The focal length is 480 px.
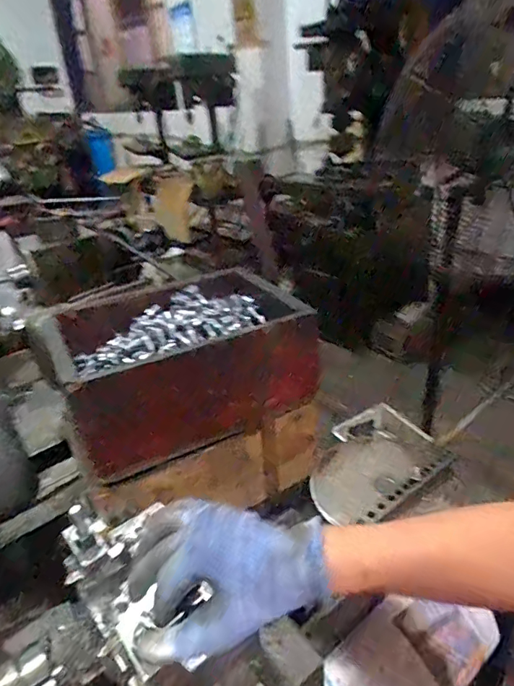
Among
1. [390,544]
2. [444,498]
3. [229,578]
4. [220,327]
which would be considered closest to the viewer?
[229,578]

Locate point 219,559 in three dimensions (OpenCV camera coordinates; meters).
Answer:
(-0.024, 0.142, 0.312)

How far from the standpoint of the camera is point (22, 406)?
3.587 ft

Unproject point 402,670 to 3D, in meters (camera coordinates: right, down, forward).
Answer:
(0.162, 0.365, 0.531)

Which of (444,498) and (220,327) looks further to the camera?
(220,327)

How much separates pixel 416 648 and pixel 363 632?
6.5 centimetres

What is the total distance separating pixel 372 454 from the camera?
26.17 inches

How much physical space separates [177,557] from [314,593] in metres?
0.10

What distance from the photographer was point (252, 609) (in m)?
0.30

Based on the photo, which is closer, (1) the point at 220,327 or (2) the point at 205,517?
(2) the point at 205,517

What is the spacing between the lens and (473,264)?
60.6 cm

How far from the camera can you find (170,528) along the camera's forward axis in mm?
361

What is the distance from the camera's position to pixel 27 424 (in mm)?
1091

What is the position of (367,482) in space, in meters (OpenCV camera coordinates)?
(0.144, 0.182, 0.620)

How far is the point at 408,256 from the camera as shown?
68.4cm

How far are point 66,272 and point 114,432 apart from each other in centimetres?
74.3

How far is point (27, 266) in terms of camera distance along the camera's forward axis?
1218 millimetres

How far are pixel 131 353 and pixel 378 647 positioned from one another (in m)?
0.49

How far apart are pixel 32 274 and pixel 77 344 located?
57.9 cm

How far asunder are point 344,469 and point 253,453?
0.14 m

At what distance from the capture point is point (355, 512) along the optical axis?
1.864 feet

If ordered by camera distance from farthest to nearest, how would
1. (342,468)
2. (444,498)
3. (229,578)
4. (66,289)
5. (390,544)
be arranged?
(66,289) → (342,468) → (444,498) → (390,544) → (229,578)

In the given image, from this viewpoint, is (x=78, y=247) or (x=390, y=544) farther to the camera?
(x=78, y=247)
